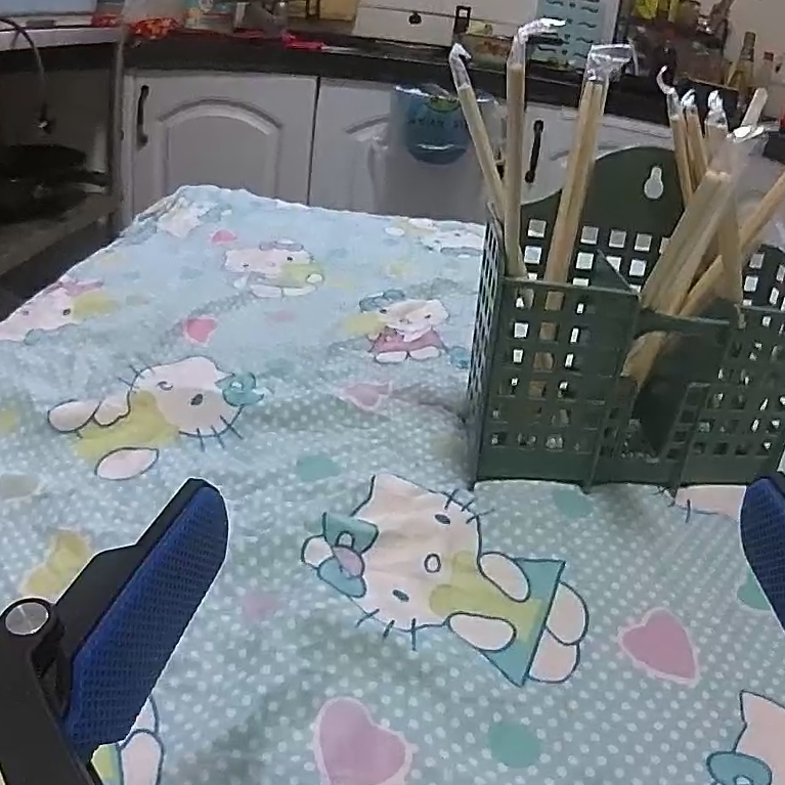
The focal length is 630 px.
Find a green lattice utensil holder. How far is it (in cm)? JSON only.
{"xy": [553, 410], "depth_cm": 29.0}
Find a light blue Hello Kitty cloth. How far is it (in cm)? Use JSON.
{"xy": [507, 734], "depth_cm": 17.3}
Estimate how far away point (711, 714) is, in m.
0.18
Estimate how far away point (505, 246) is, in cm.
26.0
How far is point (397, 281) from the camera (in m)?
0.52
